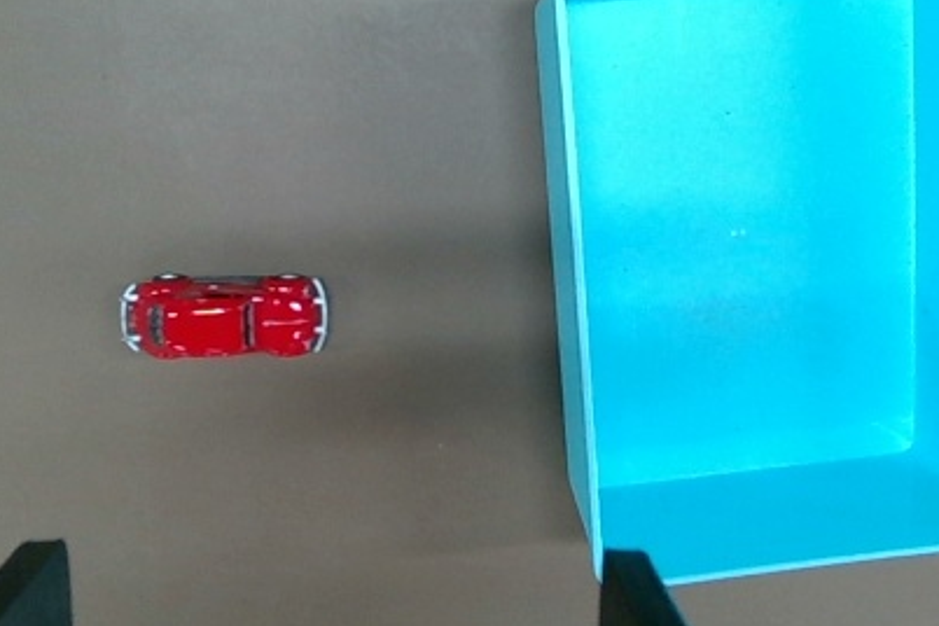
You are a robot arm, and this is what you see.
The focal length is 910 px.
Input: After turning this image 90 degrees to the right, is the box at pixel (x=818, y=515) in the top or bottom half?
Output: Bottom.
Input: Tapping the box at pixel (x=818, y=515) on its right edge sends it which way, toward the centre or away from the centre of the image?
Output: Toward the centre.
